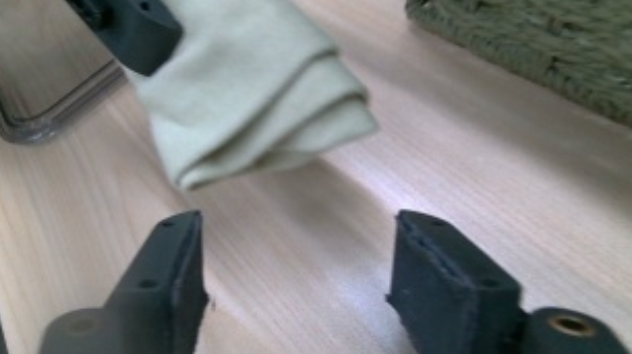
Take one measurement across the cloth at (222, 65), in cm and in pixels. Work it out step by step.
True size: about 5.5 cm
Edge pixels: (139, 98), (317, 29)
Size in pixels = sqrt((317 - 139)^2 + (98 - 29)^2) = 191 px
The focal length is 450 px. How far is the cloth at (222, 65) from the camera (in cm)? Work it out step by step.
Distance from the camera = focal length * true size / size in pixels = 450 * 5.5 / 191 = 13.0 cm
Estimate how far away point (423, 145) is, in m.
0.150
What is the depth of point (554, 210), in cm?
12.5
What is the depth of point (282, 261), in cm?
14.7
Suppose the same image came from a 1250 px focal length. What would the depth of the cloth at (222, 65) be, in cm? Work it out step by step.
Distance from the camera = focal length * true size / size in pixels = 1250 * 5.5 / 191 = 36.0 cm
